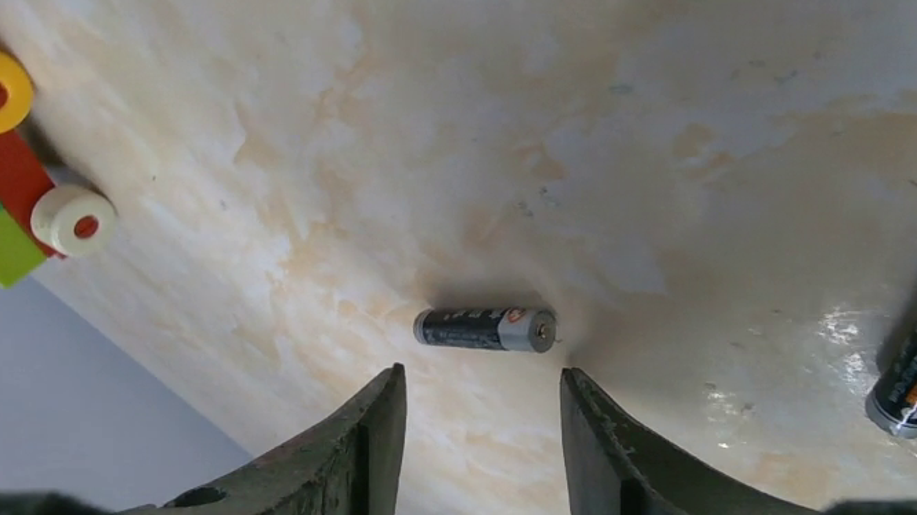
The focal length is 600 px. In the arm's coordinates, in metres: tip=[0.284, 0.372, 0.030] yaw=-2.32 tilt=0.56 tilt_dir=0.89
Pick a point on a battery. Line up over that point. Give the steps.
Battery: at (496, 329)
Going straight down, the gripper lands at: (509, 338)
Gap right in the picture ≈ 0.001 m
Gap up in the picture ≈ 0.016 m
Picture right, in the arm's axes = (cos(yaw), sin(yaw)) = (cos(-2.32), sin(-2.32)) = (-0.681, -0.732)
Picture up, in the arm's axes = (-sin(yaw), cos(yaw)) = (0.732, -0.681)
Move = gap right × picture right + gap up × picture up = 0.001 × (-0.681, -0.732) + 0.016 × (0.732, -0.681) = (0.011, -0.012) m
New position = tip + move = (0.284, 0.372) + (0.011, -0.012) = (0.295, 0.360) m
Distance to move = √(0.011² + (-0.012)²) = 0.016 m
Lined up already (within 0.02 m)? 0.016 < 0.02, so yes
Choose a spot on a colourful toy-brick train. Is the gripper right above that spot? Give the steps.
Colourful toy-brick train: at (2, 219)
Going straight down, the gripper lands at: (509, 338)
Gap right in the picture ≈ -0.197 m
Gap up in the picture ≈ -0.029 m (as if seen from straight overhead; perspective puts the point's pixel above the landing spot)
Picture right, in the arm's axes = (cos(yaw), sin(yaw)) = (cos(-2.32), sin(-2.32)) = (-0.681, -0.732)
Picture up, in the arm's axes = (-sin(yaw), cos(yaw)) = (0.732, -0.681)
Move = gap right × picture right + gap up × picture up = -0.197 × (-0.681, -0.732) + (-0.029) × (0.732, -0.681) = (0.113, 0.164) m
New position = tip + move = (0.284, 0.372) + (0.113, 0.164) = (0.397, 0.536) m
Distance to move = √(0.113² + 0.164²) = 0.199 m
Lined up (within 0.02 m)? 0.199 ≥ 0.02, so no
